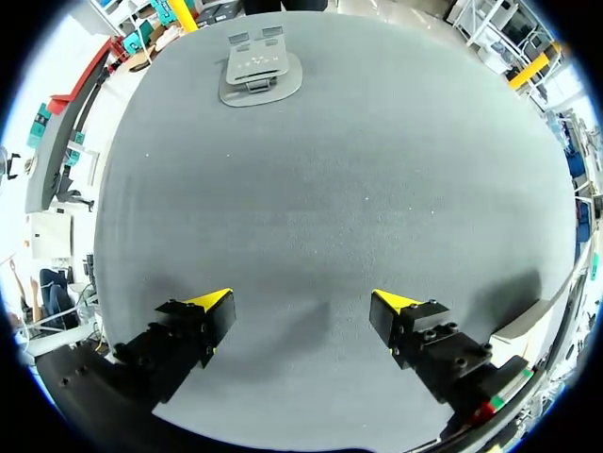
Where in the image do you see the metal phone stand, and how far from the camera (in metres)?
[262, 67], 0.138 metres

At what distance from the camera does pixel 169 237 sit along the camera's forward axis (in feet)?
0.480

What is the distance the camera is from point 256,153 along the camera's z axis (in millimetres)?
150

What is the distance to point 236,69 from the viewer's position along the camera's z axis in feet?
0.455

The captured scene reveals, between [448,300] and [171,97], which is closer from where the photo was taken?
[448,300]

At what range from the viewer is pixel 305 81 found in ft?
0.510

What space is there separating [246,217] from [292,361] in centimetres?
12.5

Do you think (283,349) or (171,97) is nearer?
(283,349)

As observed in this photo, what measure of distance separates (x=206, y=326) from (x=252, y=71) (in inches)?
7.60

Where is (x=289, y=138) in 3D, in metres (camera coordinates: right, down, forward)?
(-0.011, -0.067, 0.151)

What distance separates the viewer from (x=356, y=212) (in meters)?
0.145

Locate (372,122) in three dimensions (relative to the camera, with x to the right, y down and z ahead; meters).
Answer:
(0.060, -0.086, 0.151)

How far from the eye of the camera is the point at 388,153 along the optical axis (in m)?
0.148

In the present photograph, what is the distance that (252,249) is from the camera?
14.4 centimetres

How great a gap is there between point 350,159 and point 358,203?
36 mm

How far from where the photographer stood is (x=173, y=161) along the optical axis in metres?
0.152

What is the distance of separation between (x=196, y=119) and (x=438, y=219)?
24.1 cm
